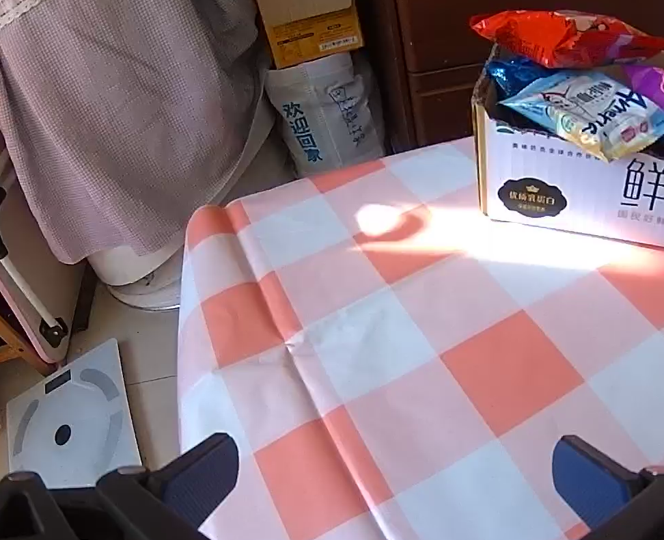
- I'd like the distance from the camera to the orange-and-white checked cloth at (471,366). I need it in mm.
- 252 mm
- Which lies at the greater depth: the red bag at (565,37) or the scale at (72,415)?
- the scale
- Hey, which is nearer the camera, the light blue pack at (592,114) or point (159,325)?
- the light blue pack at (592,114)
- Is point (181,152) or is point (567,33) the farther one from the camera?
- point (181,152)
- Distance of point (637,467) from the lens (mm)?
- 192 mm
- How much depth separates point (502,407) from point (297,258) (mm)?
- 103 mm
